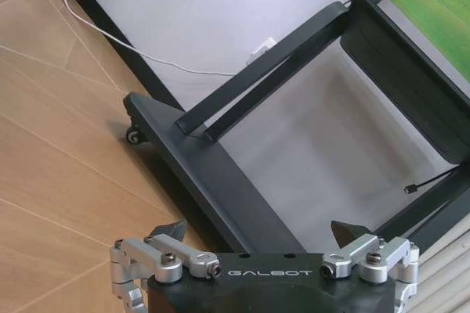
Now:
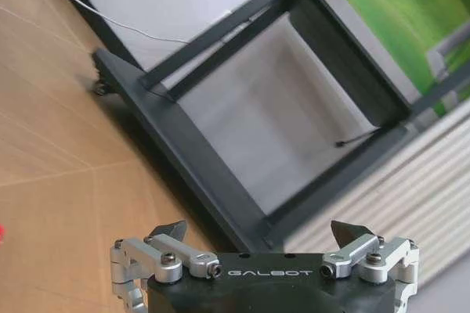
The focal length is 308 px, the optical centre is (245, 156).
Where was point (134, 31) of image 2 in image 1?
[170, 66]
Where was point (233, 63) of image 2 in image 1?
[278, 95]
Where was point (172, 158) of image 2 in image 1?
[216, 220]
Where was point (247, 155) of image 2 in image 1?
[296, 198]
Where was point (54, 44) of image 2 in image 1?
[85, 90]
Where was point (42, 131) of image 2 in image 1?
[57, 209]
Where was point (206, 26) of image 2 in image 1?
[247, 56]
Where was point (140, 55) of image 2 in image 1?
[177, 91]
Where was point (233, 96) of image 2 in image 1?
[278, 132]
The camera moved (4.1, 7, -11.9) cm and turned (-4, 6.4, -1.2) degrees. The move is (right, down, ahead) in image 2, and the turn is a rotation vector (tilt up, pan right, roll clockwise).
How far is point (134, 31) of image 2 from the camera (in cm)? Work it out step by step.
Same point in image 1: (170, 66)
Lens distortion: small
With the camera's turn undone = (170, 66) rotated by (4, -6.4, 1.2) degrees = (132, 36)
Disparity in y = 36 - 31 = 5 px, too small to triangulate
Depth ~ 111.2 cm
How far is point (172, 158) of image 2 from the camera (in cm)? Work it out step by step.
Same point in image 1: (216, 220)
Lens distortion: small
With the camera's turn undone = (216, 220) rotated by (4, -6.4, 1.2) degrees = (180, 198)
Disparity in y = 198 - 158 = 40 px
Pixels from centre = 198 - 156 = 42 px
Depth = (focal length * move down - pixels from centre * move ahead) / disparity = (308 * 7 - 42 * (-11.9)) / 40 = (2156 - (-499.8)) / 40 = 2655.8 / 40 = 66.4 cm
